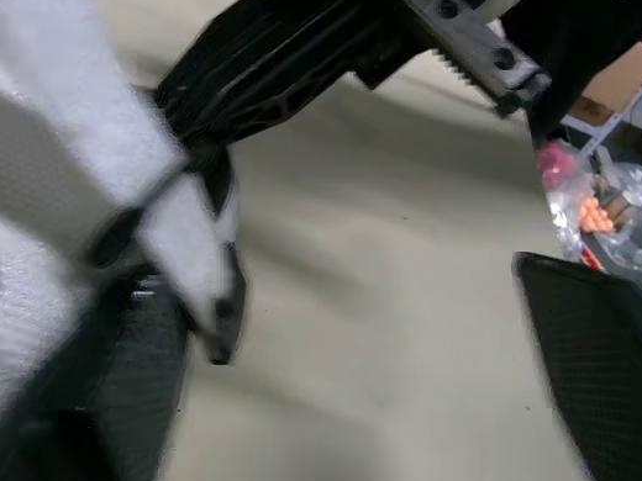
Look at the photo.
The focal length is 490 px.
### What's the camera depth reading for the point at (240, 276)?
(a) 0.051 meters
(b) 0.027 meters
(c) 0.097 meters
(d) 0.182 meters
(c)

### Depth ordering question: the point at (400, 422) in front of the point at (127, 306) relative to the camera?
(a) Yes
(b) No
(b)

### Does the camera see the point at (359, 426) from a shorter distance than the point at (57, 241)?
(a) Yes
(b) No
(b)

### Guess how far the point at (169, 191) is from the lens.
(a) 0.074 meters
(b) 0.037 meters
(a)

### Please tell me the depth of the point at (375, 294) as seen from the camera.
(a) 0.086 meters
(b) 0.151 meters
(b)

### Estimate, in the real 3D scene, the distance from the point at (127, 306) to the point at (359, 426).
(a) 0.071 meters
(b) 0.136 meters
(a)

